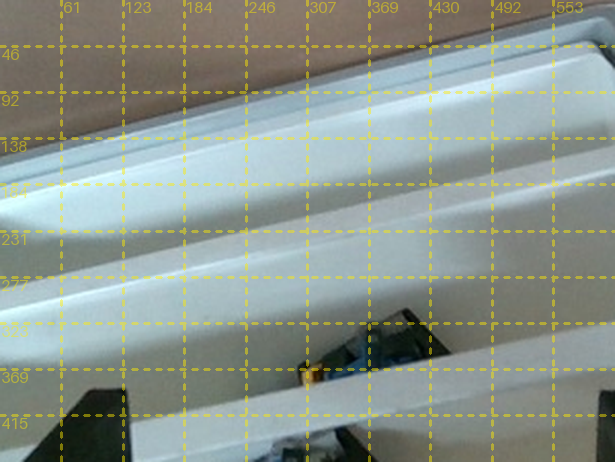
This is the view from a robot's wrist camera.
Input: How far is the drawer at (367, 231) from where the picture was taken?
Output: 231mm
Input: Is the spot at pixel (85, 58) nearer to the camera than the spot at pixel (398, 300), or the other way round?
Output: the spot at pixel (398, 300)
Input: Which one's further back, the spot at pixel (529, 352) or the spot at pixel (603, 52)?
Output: the spot at pixel (603, 52)
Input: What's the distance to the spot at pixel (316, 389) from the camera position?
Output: 184mm
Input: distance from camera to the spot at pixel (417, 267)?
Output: 243mm
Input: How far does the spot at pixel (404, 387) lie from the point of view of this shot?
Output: 176mm
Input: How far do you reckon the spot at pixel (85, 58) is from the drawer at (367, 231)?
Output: 141mm
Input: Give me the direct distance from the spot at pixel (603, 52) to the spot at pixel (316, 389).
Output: 162mm
